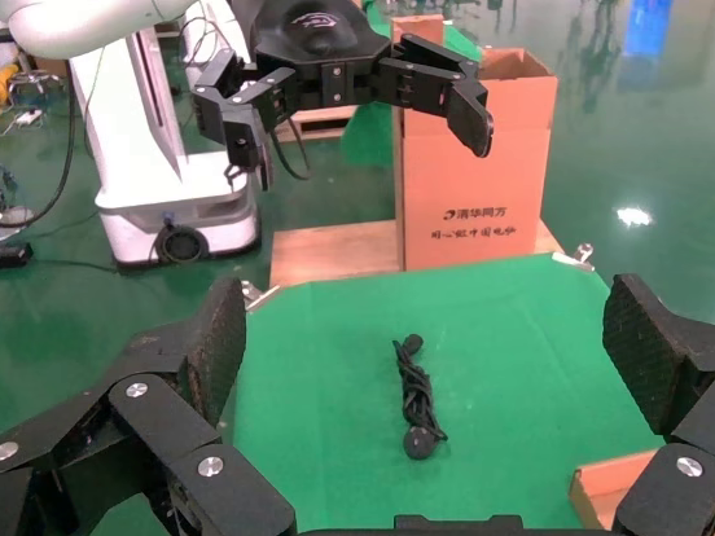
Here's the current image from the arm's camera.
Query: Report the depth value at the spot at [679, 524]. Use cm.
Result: Its depth is about 6.9 cm.
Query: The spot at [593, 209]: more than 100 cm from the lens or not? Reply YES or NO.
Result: YES
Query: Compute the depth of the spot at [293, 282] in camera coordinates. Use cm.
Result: The spot at [293, 282] sits about 205.2 cm away.
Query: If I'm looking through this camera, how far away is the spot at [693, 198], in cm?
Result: Depth: 218.5 cm.
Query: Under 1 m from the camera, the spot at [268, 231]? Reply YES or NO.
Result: NO
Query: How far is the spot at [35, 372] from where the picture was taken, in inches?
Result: The camera is 71.5 in from the spot at [35, 372].
